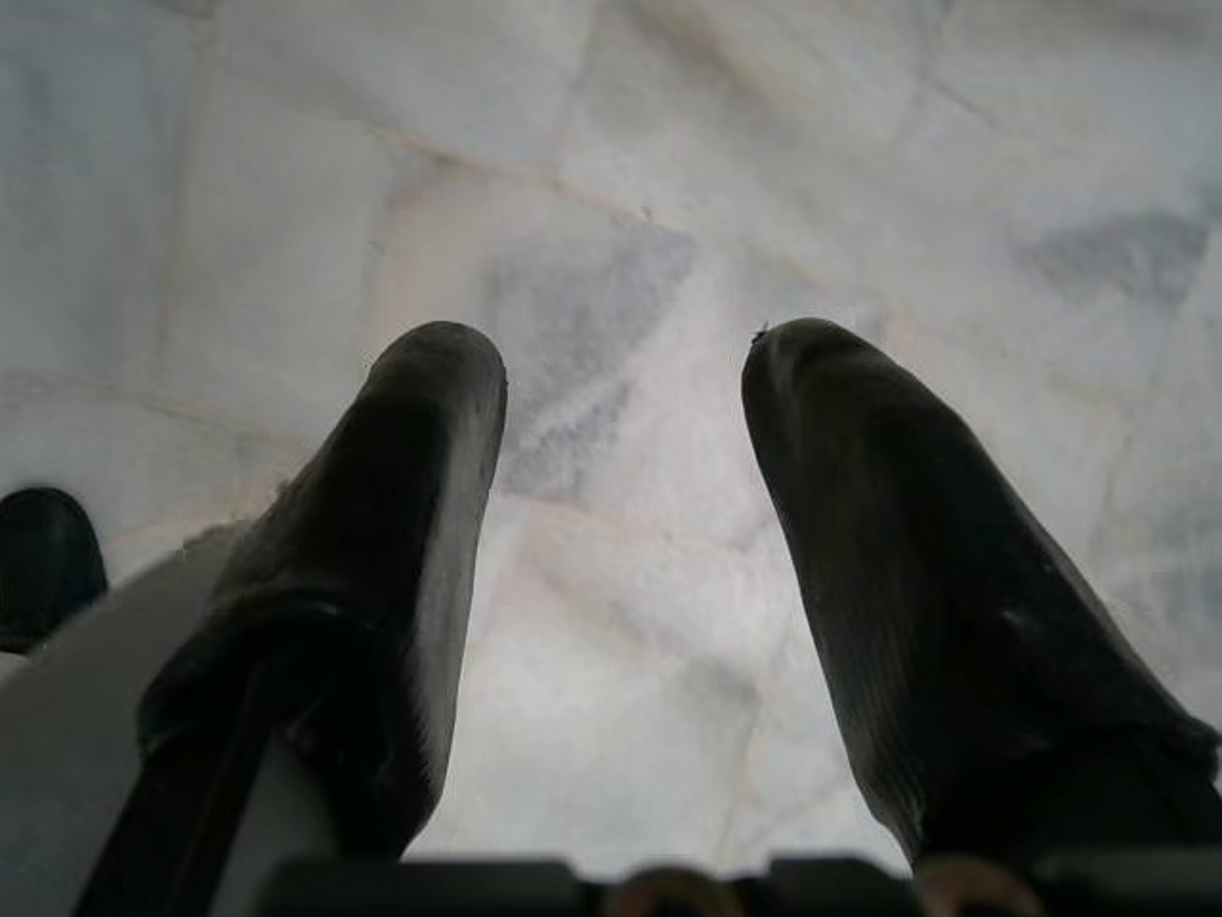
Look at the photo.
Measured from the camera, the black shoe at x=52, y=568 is 0.583 m away.
